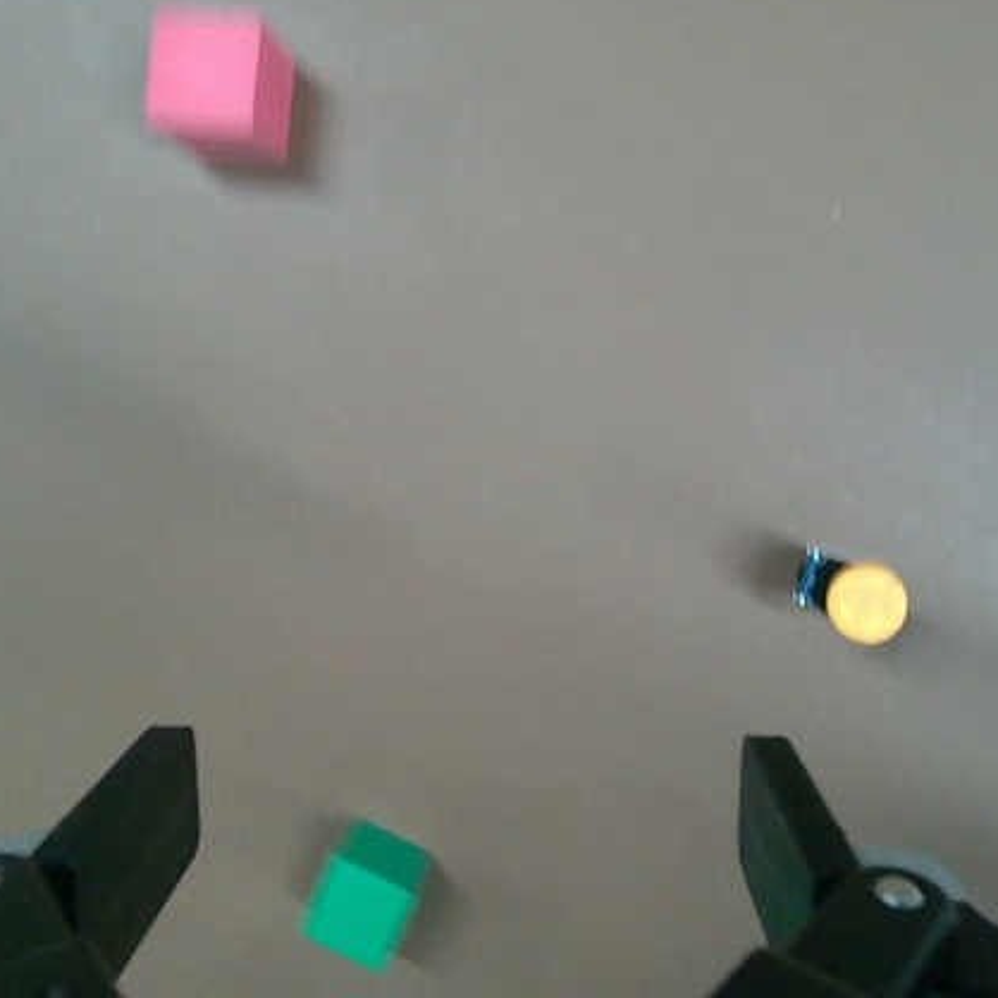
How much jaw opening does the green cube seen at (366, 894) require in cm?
5.4
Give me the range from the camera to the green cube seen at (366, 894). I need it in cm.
49.8
